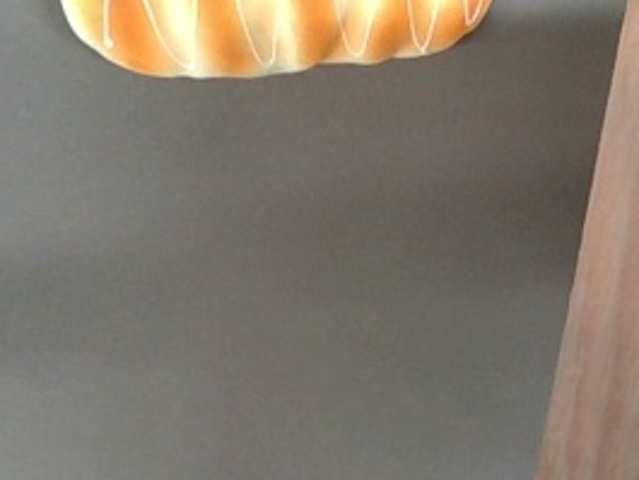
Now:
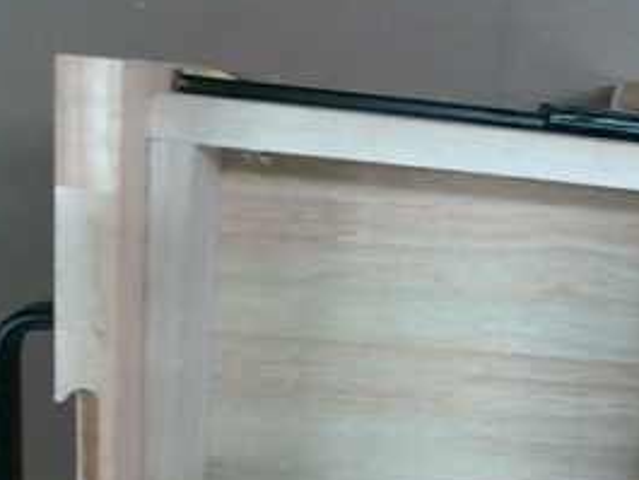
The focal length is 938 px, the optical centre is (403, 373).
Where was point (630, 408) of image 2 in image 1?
out of view
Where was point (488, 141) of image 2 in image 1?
out of view
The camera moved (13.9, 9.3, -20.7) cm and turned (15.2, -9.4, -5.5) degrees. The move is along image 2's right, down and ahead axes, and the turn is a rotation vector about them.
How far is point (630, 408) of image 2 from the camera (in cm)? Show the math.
In image 1: out of view, so can't triangulate
Depth by eye ≈ 37.7 cm
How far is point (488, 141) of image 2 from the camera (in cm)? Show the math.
In image 1: out of view, so can't triangulate
Depth by eye ≈ 27.7 cm
